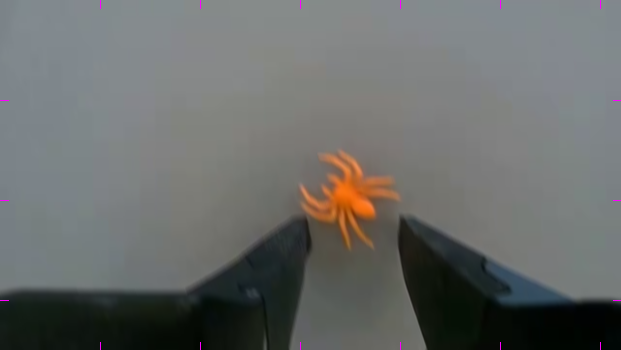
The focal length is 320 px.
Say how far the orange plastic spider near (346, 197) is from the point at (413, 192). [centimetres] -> 2.3
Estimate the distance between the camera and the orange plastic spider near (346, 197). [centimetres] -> 10.9
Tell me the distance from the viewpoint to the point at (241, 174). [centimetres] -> 10.6
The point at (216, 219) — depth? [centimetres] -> 10.4
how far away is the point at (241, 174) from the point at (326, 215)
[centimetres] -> 3.2
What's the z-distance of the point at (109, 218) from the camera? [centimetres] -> 10.1
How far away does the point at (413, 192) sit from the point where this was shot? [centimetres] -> 10.9
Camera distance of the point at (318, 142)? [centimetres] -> 10.8
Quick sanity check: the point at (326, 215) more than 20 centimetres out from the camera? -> No.
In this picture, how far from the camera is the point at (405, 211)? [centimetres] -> 11.0
